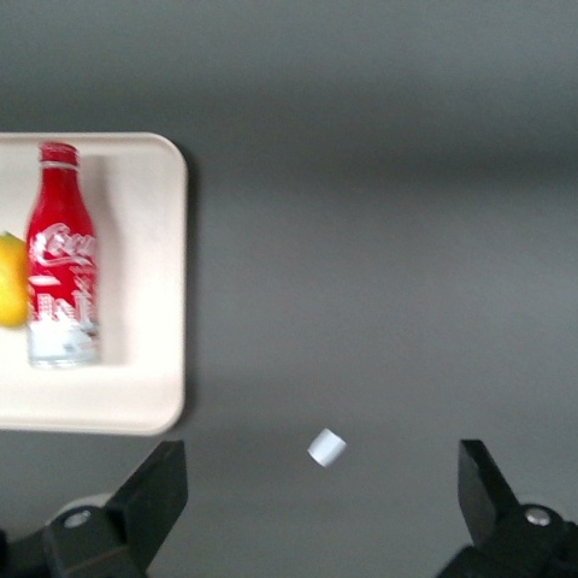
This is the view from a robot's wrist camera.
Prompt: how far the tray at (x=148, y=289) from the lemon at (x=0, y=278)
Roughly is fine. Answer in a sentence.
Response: The real-world distance between the tray and the lemon is approximately 11 centimetres.

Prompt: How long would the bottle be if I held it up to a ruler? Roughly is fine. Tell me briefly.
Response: Physically, the bottle is about 18 centimetres in length.

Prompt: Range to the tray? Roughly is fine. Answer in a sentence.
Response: Along the camera's viewing axis, the tray is 41 centimetres out.

